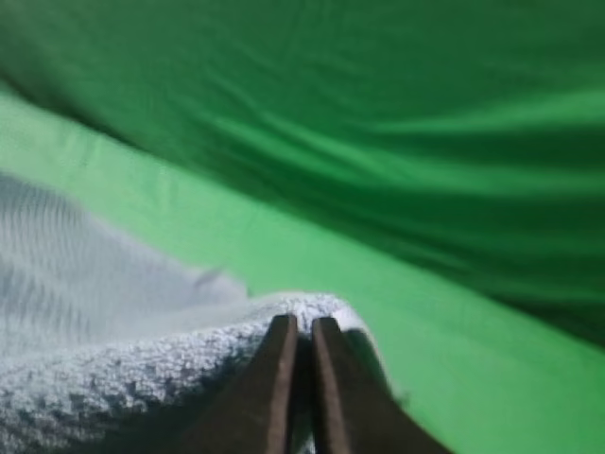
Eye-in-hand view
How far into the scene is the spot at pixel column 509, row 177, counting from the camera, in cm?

About 38.8 cm

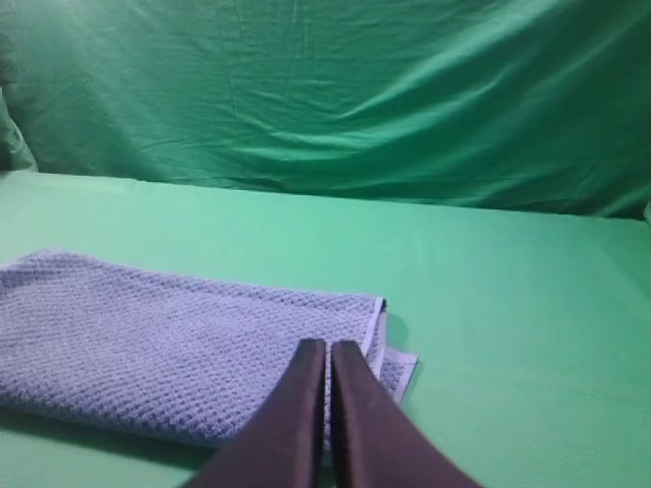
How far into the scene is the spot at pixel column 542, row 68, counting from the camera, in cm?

About 65.9 cm

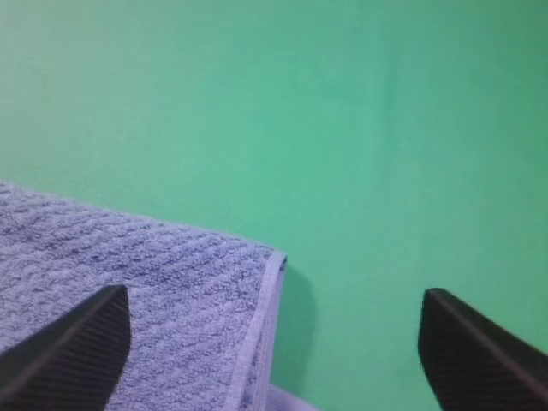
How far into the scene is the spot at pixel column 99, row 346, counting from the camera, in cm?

About 8.8 cm

